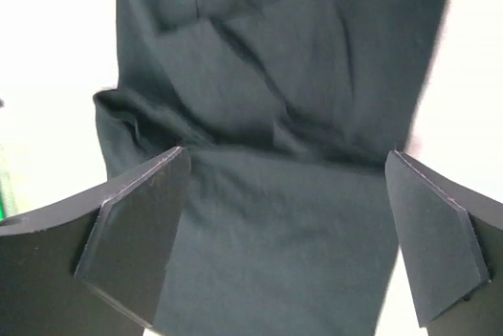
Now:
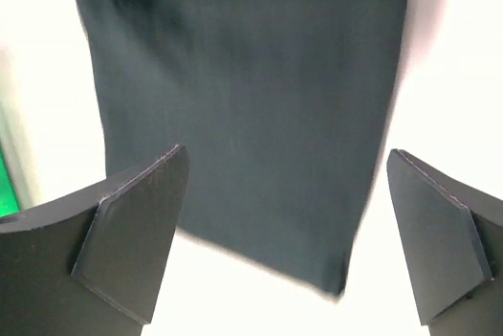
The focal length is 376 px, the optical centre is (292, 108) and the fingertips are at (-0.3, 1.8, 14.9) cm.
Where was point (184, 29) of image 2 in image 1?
[198, 170]
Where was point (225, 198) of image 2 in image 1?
[230, 318]
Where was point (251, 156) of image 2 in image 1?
[258, 290]
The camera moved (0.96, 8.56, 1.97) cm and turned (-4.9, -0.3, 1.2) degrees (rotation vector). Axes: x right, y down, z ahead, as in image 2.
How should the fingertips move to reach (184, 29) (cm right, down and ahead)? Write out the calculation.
Same point in image 1: (198, 170)
Lens distortion: small
Corrected for the turn = (198, 170) rotated by (4.9, 0.3, -1.2) degrees = (202, 139)
Parallax in y = 139 - 29 = 110 px
Pixels from centre = 139 - 108 = 31 px
Depth = (focal length · move down - pixels from centre · move ahead) / parallax = (376 · 8.56 - 31 · 1.97) / 110 = (3218.56 - 61.07) / 110 = 3157.49 / 110 = 28.7 cm
Right of the camera = (x - centre x) · depth / focal length = (184 - 292) · 28.7 / 376 = -8.2 cm
Down from the camera = (y - centre y) · depth / focal length = (29 - 108) · 28.7 / 376 = -6.0 cm
From the fingertips = (right, down, depth) - fingertips = (-8.2, -6.0, 28.7) - (-0.3, 1.8, 14.9) = (-7.9, -7.8, 13.8) cm
Would closing now pinch that exact spot? no
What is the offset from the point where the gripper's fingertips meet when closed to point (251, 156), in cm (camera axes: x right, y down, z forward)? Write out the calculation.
Same point in image 1: (258, 290)
Lens distortion: small
Corrected for the turn = (258, 290) rotated by (4.9, 0.3, -1.2) degrees = (265, 252)
Parallax in y = 252 - 156 = 96 px
Pixels from centre = 252 - 108 = 144 px
Depth = (focal length · move down - pixels from centre · move ahead) / parallax = (376 · 8.56 - 144 · 1.97) / 96 = (3218.56 - 283.68) / 96 = 2934.88 / 96 = 30.6 cm
Right of the camera = (x - centre x) · depth / focal length = (251 - 292) · 30.6 / 376 = -3.3 cm
Down from the camera = (y - centre y) · depth / focal length = (156 - 108) · 30.6 / 376 = 3.9 cm
From the fingertips = (right, down, depth) - fingertips = (-3.3, 3.9, 30.6) - (-0.3, 1.8, 14.9) = (-3.0, 2.1, 15.7) cm
Would closing now pinch that exact spot? no
